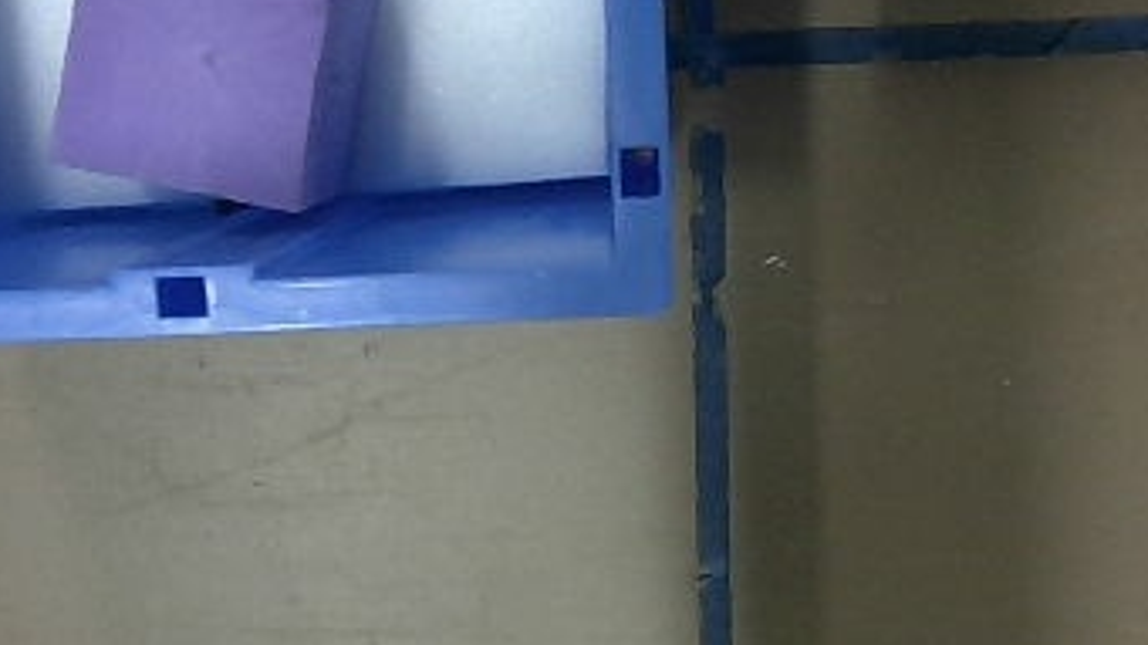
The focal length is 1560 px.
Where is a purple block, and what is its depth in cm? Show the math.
Pixel: (214, 38)
Edge pixels: (72, 31), (360, 88)
Size in pixels = sqrt((360 - 72)^2 + (88 - 31)^2) = 294 px
True size: about 6.9 cm
Distance = focal length * true size / size in pixels = 1560 * 6.9 / 294 = 36.6 cm
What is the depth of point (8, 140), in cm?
41.8
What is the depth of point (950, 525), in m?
0.476
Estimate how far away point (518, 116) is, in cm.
41.5
